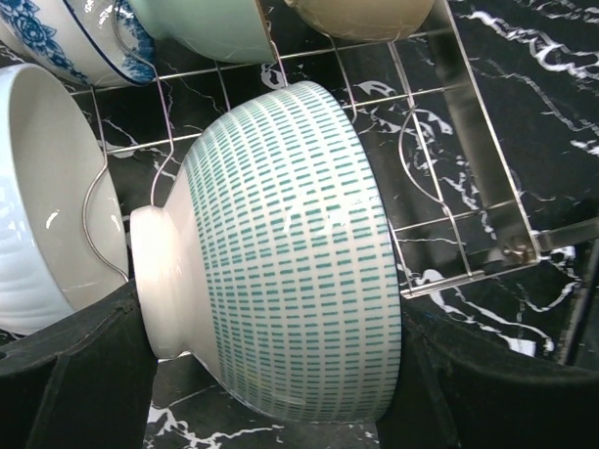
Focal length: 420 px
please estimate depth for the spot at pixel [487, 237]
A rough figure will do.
around 32 cm
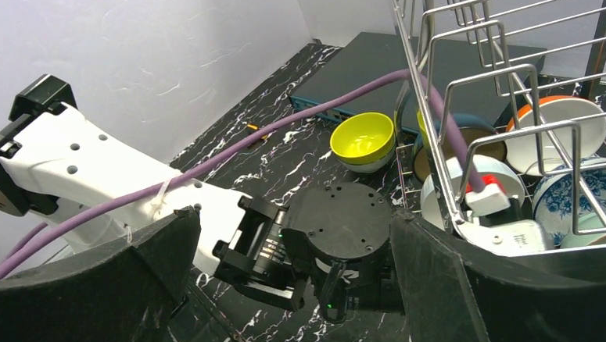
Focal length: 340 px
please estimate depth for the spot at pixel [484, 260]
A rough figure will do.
around 8 cm
